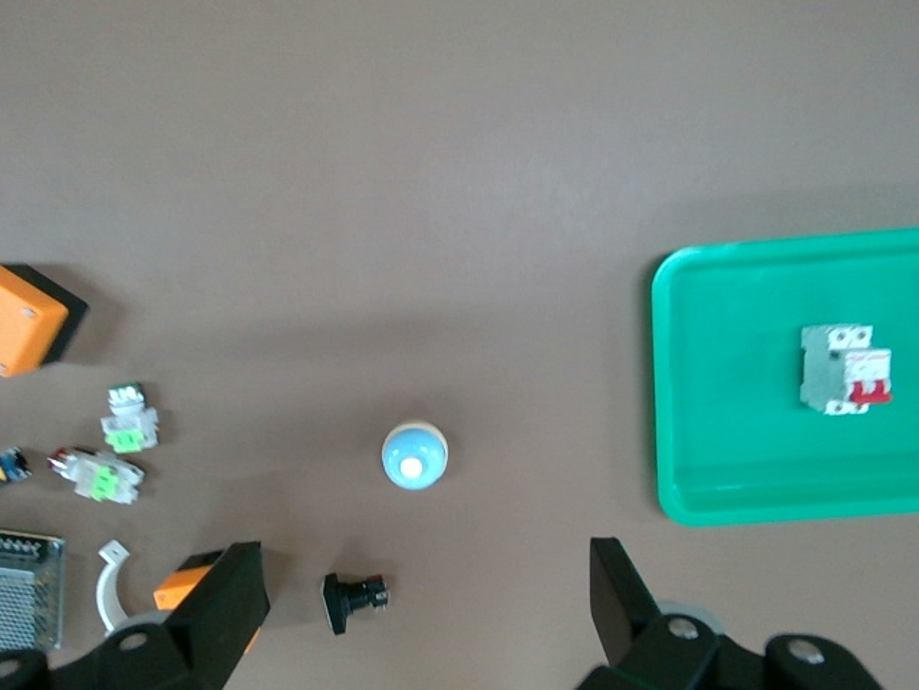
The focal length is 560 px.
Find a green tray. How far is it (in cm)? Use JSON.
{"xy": [744, 453], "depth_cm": 54.1}
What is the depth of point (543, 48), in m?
0.486
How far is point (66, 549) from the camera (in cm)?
57.8
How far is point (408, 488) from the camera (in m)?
0.526
